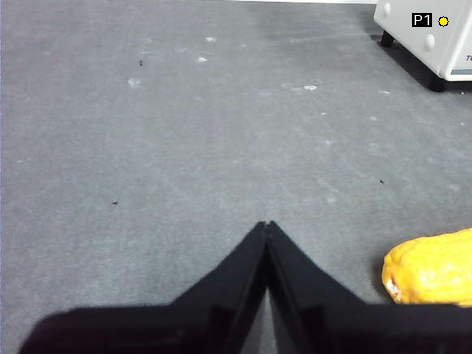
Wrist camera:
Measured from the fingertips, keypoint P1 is 41 cm away.
